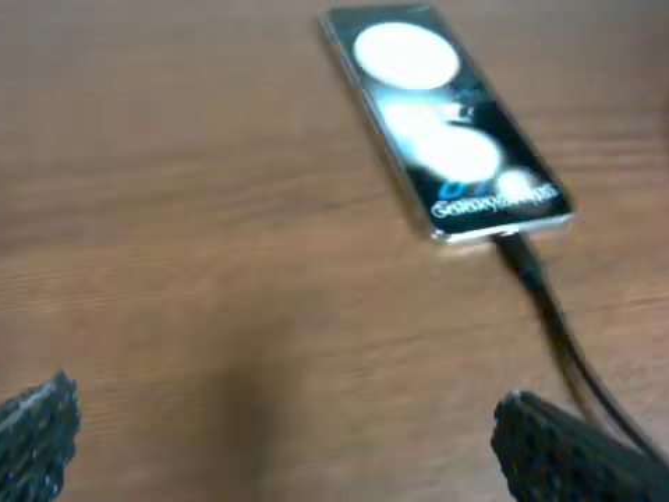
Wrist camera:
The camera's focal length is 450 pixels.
[request] lateral/vertical alignment correction for the phone near x=482, y=188
[reply] Right by 0.084 m, up by 0.009 m
[request] What's the approach-axis offset to the phone near x=482, y=188 from the fingertips?
[reply] Approx. 0.123 m
